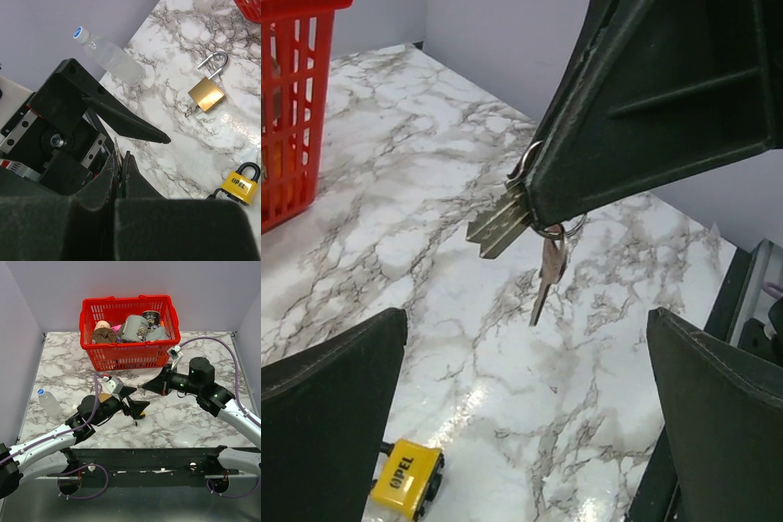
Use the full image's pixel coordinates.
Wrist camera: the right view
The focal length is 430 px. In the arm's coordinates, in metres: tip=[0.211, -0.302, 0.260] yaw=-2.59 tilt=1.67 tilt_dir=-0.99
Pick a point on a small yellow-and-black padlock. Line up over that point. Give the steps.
Small yellow-and-black padlock: at (405, 477)
Going straight down, the gripper lands at: (524, 319)
Error right in the image ≈ -0.030 m
Error up in the image ≈ 0.016 m, after correcting for the viewing angle (in raw pixels, the point is below the landing spot)
Image right, in the arm's axes = (cos(yaw), sin(yaw)) = (cos(-2.59), sin(-2.59)) = (-0.852, -0.524)
Image up, in the arm's axes = (-sin(yaw), cos(yaw)) = (0.524, -0.852)
Move = error right × image right + error up × image up = -0.030 × (-0.852, -0.524) + 0.016 × (0.524, -0.852) = (0.034, 0.002) m
New position = tip + move = (0.211, -0.302) + (0.034, 0.002) = (0.245, -0.300) m
Length of the move = √(0.034² + 0.002²) = 0.034 m
Lined up to begin with (within 0.02 m)? 0.034 ≥ 0.02, so no
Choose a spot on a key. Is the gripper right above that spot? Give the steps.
Key: at (497, 226)
Going straight down, the gripper lands at: (524, 319)
Error right in the image ≈ -0.018 m
Error up in the image ≈ -0.005 m, after correcting for the viewing angle (in raw pixels, the point is above the landing spot)
Image right, in the arm's axes = (cos(yaw), sin(yaw)) = (cos(-2.59), sin(-2.59)) = (-0.852, -0.524)
Image up, in the arm's axes = (-sin(yaw), cos(yaw)) = (0.524, -0.852)
Move = error right × image right + error up × image up = -0.018 × (-0.852, -0.524) + (-0.005) × (0.524, -0.852) = (0.013, 0.014) m
New position = tip + move = (0.211, -0.302) + (0.013, 0.014) = (0.224, -0.288) m
Length of the move = √(0.013² + 0.014²) = 0.019 m
Lined up (within 0.02 m)? 0.019 < 0.02, so yes
